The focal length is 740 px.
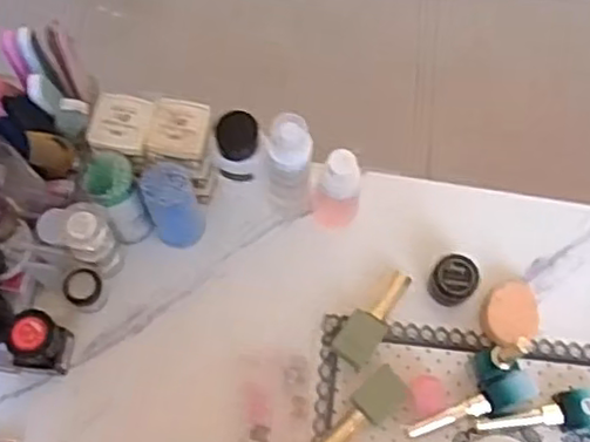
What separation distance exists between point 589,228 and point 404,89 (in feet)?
3.101

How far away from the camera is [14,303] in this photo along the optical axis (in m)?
0.623

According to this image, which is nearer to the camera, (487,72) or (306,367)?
(306,367)

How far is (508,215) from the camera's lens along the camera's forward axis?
0.680m

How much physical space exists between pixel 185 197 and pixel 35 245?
0.141 metres

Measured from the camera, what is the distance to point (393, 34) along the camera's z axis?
5.427ft

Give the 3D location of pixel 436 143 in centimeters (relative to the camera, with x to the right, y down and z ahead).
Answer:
(30.4, -16.7, 158.5)

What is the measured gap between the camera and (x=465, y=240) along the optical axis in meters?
0.661

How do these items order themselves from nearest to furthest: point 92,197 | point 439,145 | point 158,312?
point 92,197, point 158,312, point 439,145

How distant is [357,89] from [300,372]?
3.773ft

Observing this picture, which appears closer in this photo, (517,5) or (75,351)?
(75,351)

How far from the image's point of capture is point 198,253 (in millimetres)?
660

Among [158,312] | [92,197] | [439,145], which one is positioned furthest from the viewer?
[439,145]

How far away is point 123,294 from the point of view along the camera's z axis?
0.650 m

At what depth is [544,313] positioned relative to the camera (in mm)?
655

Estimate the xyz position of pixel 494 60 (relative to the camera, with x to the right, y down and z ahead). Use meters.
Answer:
(0.445, -0.359, 1.637)

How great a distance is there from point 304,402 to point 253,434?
0.048m

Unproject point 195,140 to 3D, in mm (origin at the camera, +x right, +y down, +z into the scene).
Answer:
(-79, -64, 583)

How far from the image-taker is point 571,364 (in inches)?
25.03

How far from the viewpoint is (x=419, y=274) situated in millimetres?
650

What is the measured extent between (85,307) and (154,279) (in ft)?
0.204

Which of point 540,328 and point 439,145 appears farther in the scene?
point 439,145

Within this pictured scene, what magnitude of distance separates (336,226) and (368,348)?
0.109m
